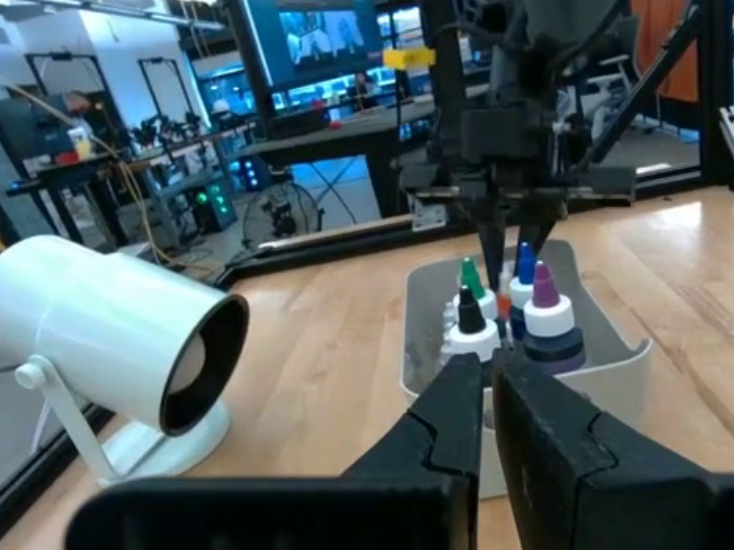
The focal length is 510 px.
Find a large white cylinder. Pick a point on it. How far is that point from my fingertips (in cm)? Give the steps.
Where the fingertips would meet: at (481, 364), depth ≈ 11.0 cm
Large white cylinder: at (76, 306), depth ≈ 33.4 cm
Forward = object depth − fingertip depth = 33.4 − 11.0 = 22.4 cm
Right of the fingertips ≈ -24.7 cm
Down from the fingertips ≈ 0.1 cm
Distance = √(forward² + right² + down²) = √(22.4² + (-24.7)² + 0.1²) = 33.3 cm
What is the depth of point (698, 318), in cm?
43.4
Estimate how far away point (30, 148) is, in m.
3.660
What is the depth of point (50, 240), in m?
0.369
